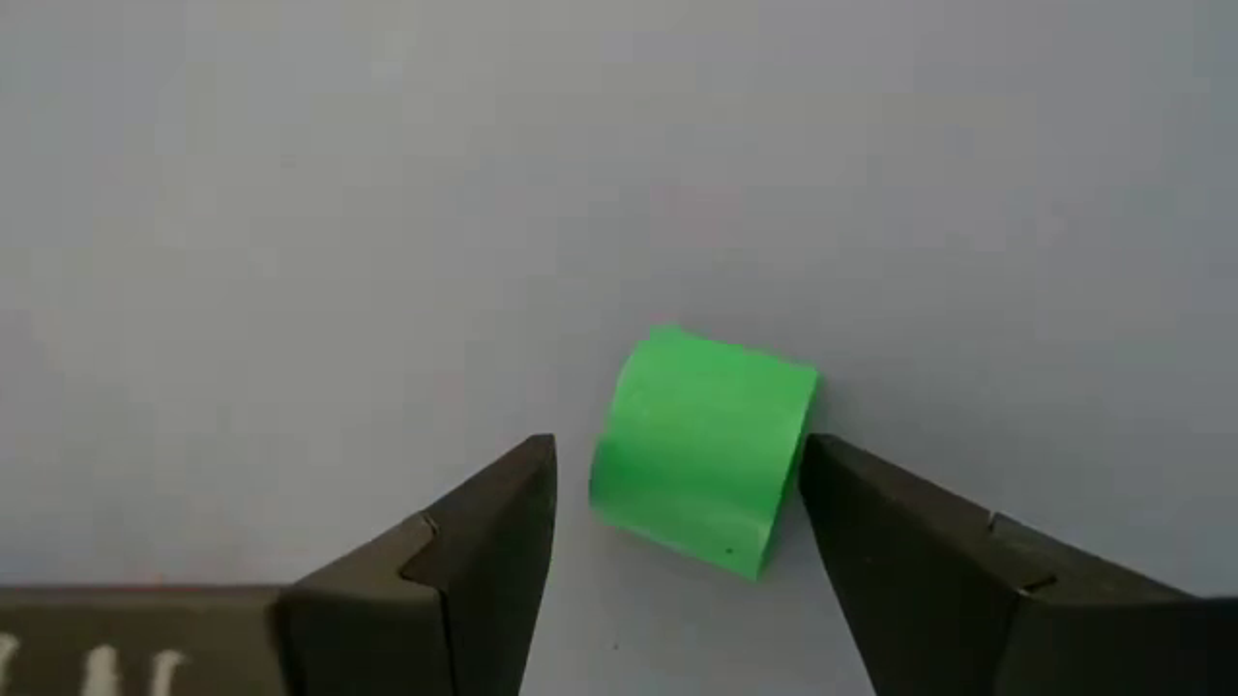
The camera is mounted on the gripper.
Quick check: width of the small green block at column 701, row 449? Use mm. approximately 31 millimeters
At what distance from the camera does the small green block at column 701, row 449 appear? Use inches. approximately 3.8 inches
